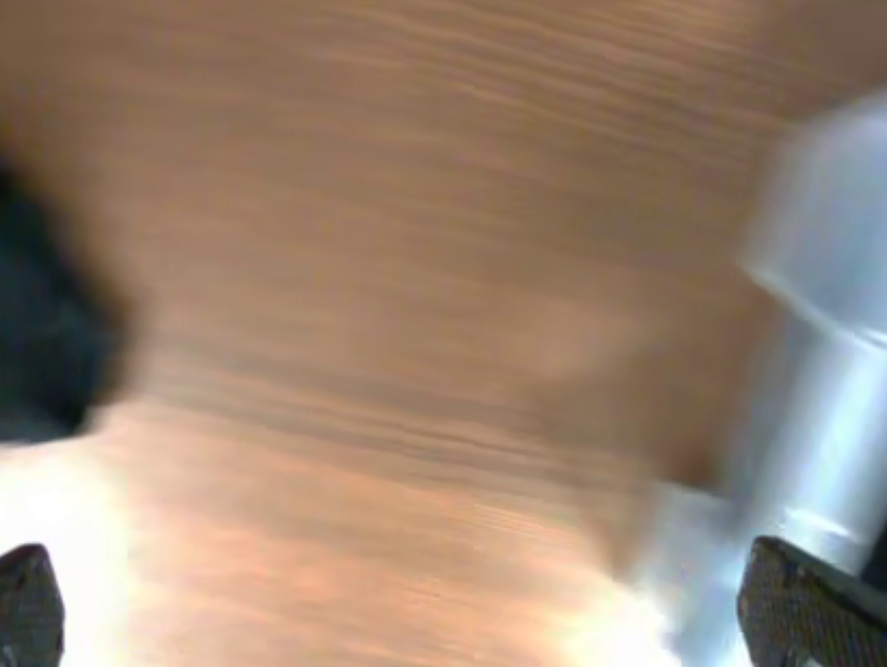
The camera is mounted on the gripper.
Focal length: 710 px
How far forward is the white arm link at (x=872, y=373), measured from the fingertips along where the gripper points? That'd be 19.9 centimetres.
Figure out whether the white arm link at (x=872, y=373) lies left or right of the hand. Easy: right.
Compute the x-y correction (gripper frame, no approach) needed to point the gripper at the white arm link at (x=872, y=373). It's 20.7 centimetres to the right and 8.0 centimetres down in the gripper's frame.
